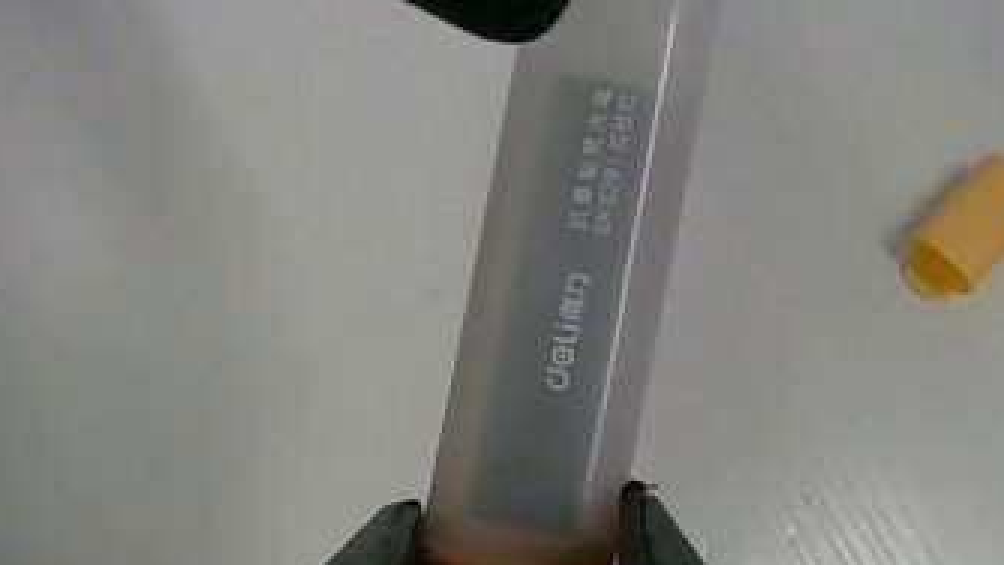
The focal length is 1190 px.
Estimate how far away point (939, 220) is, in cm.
34.2
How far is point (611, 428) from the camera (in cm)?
14.4
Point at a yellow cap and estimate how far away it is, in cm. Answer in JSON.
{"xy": [984, 217], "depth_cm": 34.0}
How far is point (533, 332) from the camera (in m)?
0.142
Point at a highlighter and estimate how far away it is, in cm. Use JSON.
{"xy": [602, 106], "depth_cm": 14.4}
